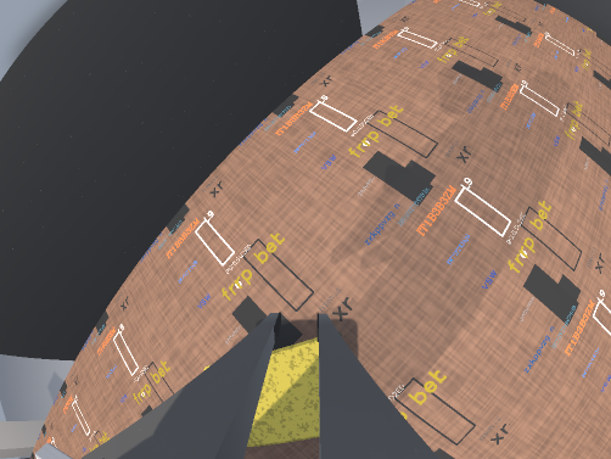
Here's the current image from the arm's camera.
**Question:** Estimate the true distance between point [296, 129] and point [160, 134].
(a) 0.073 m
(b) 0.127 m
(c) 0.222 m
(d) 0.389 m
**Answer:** (d) 0.389 m

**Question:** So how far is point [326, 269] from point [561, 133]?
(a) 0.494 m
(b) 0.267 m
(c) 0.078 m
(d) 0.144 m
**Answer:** (b) 0.267 m

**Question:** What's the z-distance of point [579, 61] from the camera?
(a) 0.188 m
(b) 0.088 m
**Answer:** (a) 0.188 m

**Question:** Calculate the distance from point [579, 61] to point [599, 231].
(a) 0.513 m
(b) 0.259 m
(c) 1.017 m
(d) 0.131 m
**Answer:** (b) 0.259 m

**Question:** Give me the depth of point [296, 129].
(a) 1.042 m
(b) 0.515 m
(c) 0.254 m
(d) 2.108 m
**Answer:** (c) 0.254 m

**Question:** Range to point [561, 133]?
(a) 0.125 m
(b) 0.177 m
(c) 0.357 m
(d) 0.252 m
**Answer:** (b) 0.177 m

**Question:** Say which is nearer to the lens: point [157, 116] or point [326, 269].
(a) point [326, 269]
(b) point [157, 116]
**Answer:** (a) point [326, 269]

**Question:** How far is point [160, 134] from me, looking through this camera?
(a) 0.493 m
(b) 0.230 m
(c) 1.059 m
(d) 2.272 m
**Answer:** (a) 0.493 m

